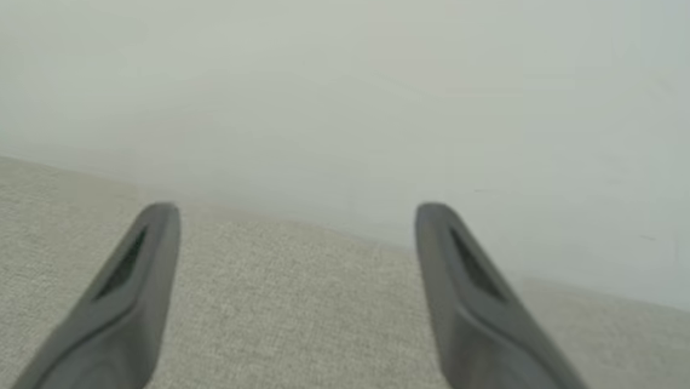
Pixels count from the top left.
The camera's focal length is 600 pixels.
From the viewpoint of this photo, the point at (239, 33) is 0.512 m away.
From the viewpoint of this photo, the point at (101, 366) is 0.076 m away.
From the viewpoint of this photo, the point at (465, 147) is 0.516 m away.
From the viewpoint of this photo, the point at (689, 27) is 0.451 m away.
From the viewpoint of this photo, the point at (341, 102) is 0.521 m away.
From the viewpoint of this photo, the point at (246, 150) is 0.556 m away.
